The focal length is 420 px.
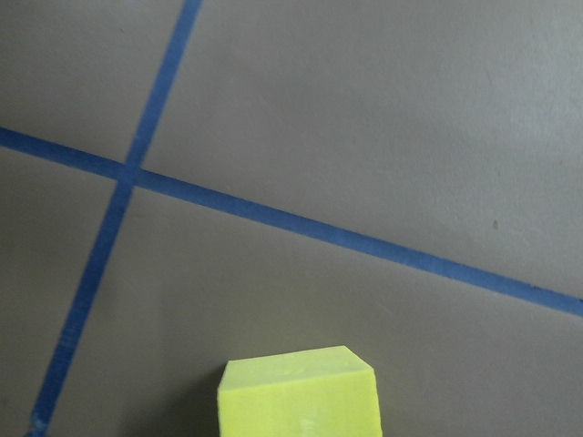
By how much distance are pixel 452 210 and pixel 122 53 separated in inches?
8.14

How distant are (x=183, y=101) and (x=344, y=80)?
0.306 feet

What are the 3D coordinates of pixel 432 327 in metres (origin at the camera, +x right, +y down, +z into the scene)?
(0.077, 0.058, 0.232)

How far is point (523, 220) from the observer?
0.805ft

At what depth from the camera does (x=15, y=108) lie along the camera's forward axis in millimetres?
228

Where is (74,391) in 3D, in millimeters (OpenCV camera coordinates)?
(-109, 86, 211)

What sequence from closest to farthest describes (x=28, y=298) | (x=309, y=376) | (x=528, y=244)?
(x=309, y=376)
(x=28, y=298)
(x=528, y=244)

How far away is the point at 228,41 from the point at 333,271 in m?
0.145

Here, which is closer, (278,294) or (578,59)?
(278,294)

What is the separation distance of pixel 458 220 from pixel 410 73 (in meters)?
0.092

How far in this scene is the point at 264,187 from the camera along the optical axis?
0.769ft

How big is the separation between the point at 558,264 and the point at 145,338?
0.233 meters

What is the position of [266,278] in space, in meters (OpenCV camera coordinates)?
(-0.014, 0.031, 0.228)

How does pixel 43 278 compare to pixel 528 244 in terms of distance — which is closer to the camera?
pixel 43 278

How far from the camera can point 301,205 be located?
23.5cm

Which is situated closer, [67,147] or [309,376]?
[309,376]

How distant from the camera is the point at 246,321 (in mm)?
224

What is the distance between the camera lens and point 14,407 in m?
0.208

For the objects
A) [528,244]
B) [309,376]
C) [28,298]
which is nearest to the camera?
[309,376]

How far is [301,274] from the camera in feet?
0.753

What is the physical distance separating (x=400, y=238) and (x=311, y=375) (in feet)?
0.328

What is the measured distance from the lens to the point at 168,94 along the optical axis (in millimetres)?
237

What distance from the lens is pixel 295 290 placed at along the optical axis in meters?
0.228
